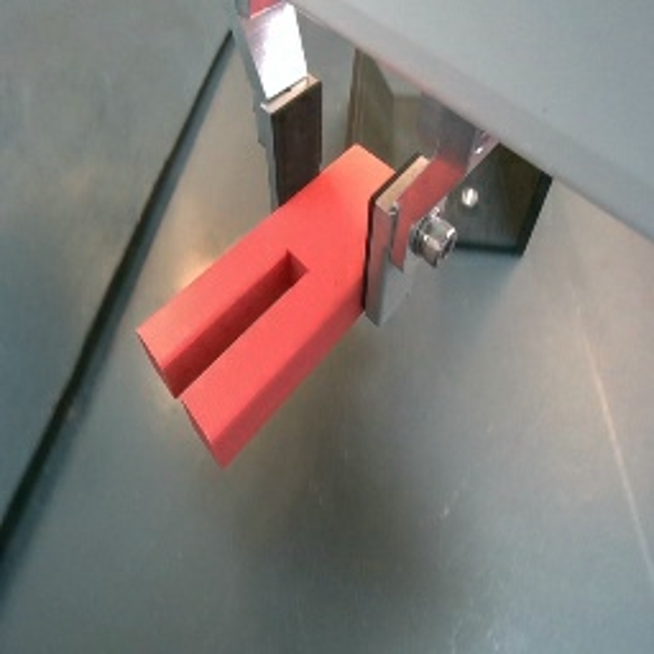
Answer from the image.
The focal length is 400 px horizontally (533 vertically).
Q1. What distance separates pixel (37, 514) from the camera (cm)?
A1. 16.3 cm

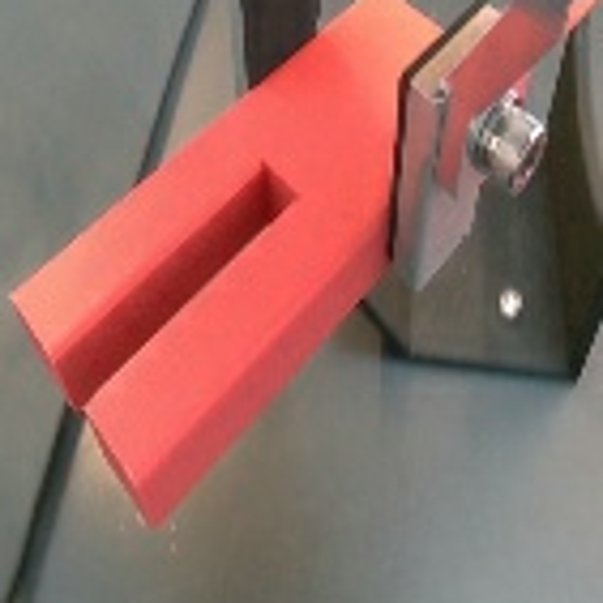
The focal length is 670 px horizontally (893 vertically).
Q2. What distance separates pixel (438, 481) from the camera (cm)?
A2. 28.1 cm

